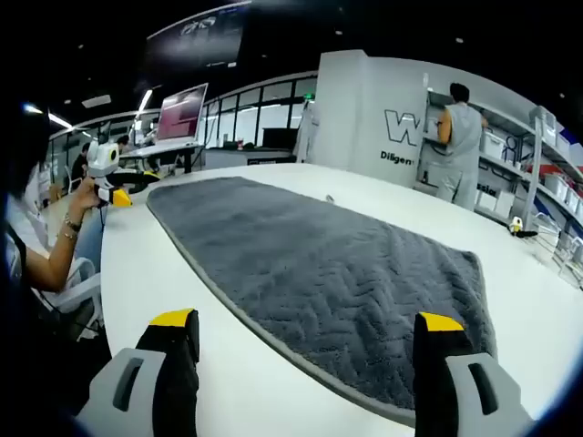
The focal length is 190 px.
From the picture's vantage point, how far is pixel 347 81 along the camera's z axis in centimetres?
223.7

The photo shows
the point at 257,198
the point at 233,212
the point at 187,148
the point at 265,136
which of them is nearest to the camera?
the point at 233,212

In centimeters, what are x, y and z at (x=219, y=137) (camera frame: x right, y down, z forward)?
(-262.7, -283.0, 524.9)

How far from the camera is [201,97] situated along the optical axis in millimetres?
540

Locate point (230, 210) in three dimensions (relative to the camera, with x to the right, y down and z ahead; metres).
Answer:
(-0.132, -0.030, 0.337)

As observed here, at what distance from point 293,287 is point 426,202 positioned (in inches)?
29.67

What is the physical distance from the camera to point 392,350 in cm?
11.6

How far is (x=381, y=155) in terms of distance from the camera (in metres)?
2.454

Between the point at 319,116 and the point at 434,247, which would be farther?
the point at 319,116

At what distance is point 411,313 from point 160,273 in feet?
0.877

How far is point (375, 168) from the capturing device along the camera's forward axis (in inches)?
100.87

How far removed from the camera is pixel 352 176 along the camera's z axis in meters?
1.022

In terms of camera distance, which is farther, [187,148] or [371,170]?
[371,170]

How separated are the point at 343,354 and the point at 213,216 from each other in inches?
11.46

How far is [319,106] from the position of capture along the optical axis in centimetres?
257.4

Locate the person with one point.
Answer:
(460, 137)

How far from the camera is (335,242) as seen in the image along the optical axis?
26.6 centimetres

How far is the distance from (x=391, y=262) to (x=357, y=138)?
9.032 feet
